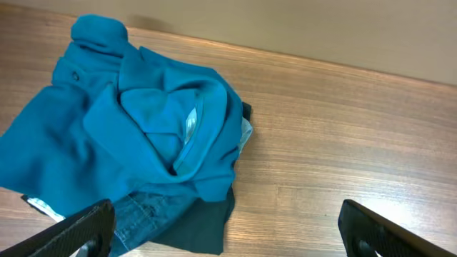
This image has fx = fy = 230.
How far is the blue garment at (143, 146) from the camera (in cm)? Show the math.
Physical span: about 26.7 cm
Endpoints: (38, 93), (227, 189)
Span in pixels = sqrt((227 - 38)^2 + (189 - 93)^2) = 212 px
Distance = focal length * physical span / span in pixels = 230 * 26.7 / 212 = 29.0 cm
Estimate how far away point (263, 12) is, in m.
0.399
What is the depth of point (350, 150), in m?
0.471
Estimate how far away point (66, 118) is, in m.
0.280
